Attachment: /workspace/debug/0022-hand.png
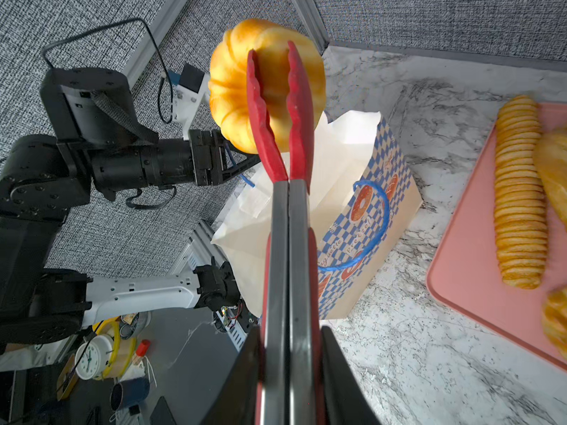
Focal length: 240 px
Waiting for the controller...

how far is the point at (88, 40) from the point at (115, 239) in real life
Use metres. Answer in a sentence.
The estimated distance from the point at (88, 40) to the point at (115, 239) is 0.48 meters.
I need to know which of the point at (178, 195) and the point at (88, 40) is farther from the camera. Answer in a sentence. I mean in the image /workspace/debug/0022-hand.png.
Of the pair the point at (178, 195) and the point at (88, 40), the one farther out is the point at (178, 195).
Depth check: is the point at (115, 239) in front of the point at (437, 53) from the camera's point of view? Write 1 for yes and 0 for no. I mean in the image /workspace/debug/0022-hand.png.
0
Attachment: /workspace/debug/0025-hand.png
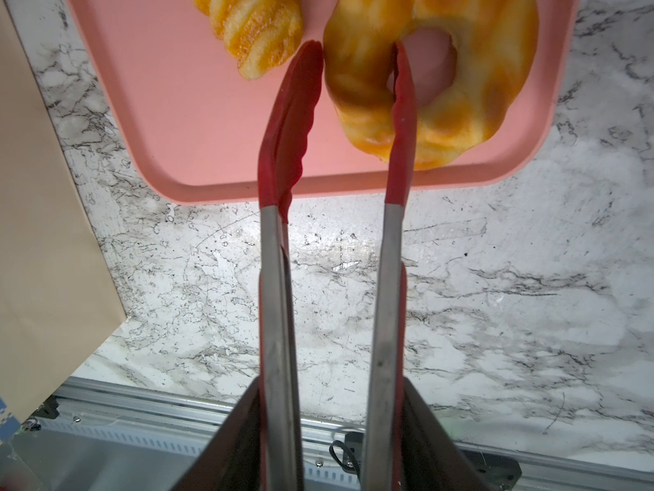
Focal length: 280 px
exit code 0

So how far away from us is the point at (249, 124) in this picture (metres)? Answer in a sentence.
The point at (249, 124) appears at a camera distance of 0.18 meters.
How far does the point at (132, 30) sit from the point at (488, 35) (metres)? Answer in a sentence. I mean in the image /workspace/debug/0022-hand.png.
Taking depth into account, the point at (488, 35) and the point at (132, 30) are 0.78 meters apart.
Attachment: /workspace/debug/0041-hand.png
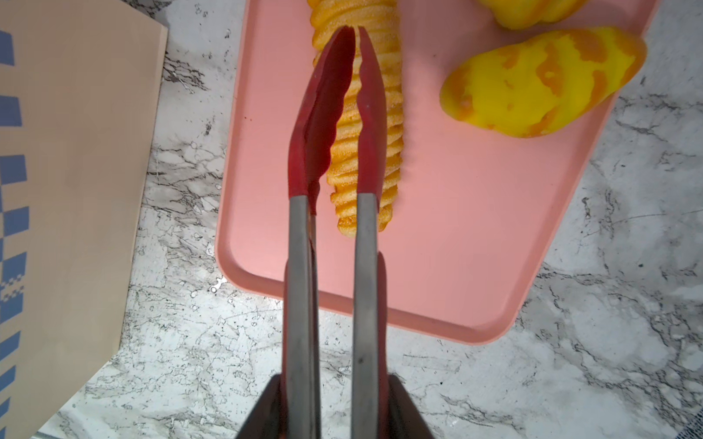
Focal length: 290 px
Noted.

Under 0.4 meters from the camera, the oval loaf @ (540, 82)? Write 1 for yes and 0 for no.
1
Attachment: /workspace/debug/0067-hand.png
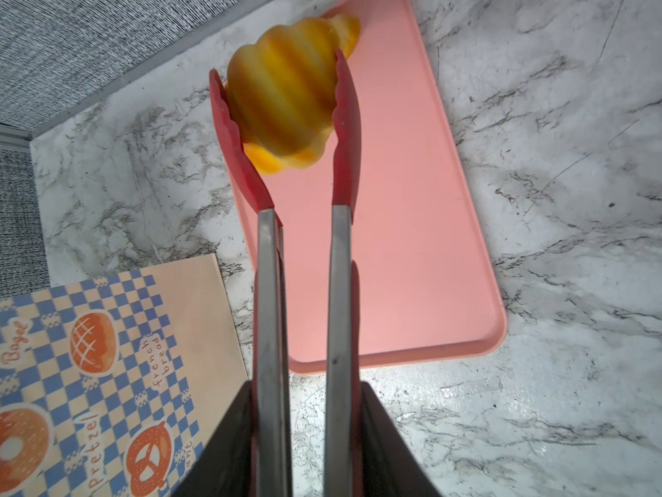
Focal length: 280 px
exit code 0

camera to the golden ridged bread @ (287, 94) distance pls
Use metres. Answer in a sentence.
The distance from the camera to the golden ridged bread @ (287, 94) is 0.12 meters.
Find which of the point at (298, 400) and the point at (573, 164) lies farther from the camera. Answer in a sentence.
Checking the point at (298, 400) against the point at (573, 164), the farther from the camera turns out to be the point at (298, 400).
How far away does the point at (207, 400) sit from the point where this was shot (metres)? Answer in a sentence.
From the look of it, the point at (207, 400) is 0.33 meters from the camera.
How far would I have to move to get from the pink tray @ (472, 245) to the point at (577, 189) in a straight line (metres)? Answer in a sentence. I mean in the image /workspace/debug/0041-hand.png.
The estimated distance from the point at (577, 189) to the pink tray @ (472, 245) is 0.09 meters.
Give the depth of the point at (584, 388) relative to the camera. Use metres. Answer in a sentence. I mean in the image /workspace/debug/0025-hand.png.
The z-distance from the camera to the point at (584, 388) is 0.25 meters.
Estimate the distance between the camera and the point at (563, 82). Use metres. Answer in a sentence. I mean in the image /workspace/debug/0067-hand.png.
Measured from the camera, the point at (563, 82) is 0.26 meters away.
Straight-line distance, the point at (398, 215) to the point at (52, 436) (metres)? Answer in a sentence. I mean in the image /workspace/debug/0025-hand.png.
The real-world distance between the point at (398, 215) and the point at (52, 436) is approximately 0.65 meters.
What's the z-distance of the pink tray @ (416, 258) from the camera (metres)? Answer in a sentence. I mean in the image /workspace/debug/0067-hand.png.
Measured from the camera, the pink tray @ (416, 258) is 0.31 meters away.
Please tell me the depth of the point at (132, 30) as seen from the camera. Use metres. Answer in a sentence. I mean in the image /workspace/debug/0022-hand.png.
The depth of the point at (132, 30) is 0.53 meters.
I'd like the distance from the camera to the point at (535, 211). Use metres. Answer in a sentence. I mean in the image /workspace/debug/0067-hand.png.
The distance from the camera to the point at (535, 211) is 0.28 meters.
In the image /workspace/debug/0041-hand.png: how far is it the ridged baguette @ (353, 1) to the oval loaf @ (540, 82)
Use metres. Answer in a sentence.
Measured in 3D, the distance from the ridged baguette @ (353, 1) to the oval loaf @ (540, 82) is 0.13 meters.
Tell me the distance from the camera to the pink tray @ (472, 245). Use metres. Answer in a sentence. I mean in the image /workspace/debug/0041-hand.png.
Along the camera's viewing axis, the pink tray @ (472, 245) is 0.26 meters out.
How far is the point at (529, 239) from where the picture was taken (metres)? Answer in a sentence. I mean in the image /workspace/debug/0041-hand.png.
The camera sees the point at (529, 239) at a depth of 0.26 meters.
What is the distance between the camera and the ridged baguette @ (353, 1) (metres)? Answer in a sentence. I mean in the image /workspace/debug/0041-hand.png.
The camera sees the ridged baguette @ (353, 1) at a depth of 0.18 meters.
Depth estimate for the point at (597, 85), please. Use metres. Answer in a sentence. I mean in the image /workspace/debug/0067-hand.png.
The point at (597, 85) lies at roughly 0.25 meters from the camera.
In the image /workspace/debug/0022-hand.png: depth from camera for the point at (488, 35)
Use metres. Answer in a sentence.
From where the picture was taken, the point at (488, 35) is about 0.48 meters away.
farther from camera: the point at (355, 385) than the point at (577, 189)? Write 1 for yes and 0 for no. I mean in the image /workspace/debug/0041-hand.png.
0
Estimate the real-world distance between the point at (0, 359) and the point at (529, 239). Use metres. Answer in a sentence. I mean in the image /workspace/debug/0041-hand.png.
In the real scene, the point at (0, 359) and the point at (529, 239) are separated by 0.36 meters, point to point.
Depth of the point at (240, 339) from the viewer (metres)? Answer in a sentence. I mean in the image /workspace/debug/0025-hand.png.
The picture puts the point at (240, 339) at a depth of 0.29 meters.
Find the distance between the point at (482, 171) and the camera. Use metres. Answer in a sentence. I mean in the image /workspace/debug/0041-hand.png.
The camera depth at the point at (482, 171) is 0.24 meters.
